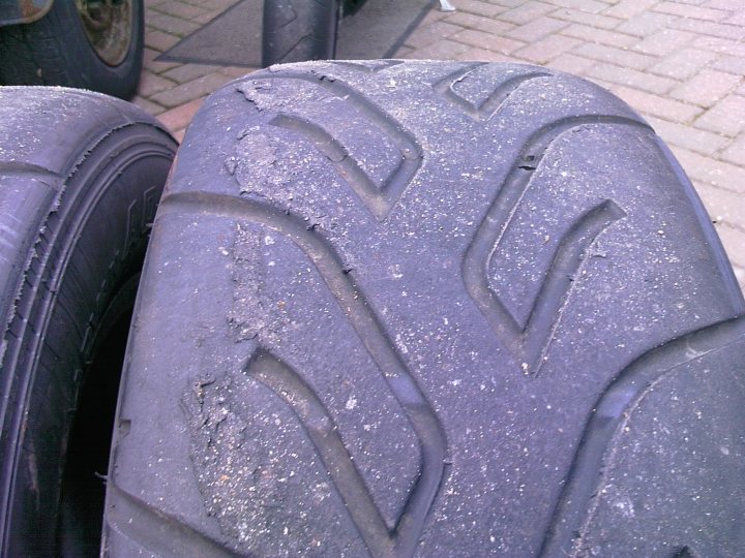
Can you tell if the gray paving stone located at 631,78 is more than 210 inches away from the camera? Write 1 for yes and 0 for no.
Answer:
0
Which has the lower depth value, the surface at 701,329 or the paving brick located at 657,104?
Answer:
The surface at 701,329.
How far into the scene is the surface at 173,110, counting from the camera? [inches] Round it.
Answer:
Roughly 87 inches.
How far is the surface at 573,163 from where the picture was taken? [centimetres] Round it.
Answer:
Roughly 126 centimetres.
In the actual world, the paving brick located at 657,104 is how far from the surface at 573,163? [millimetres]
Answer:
Roughly 1008 millimetres.
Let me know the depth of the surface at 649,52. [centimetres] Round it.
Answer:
Roughly 238 centimetres.
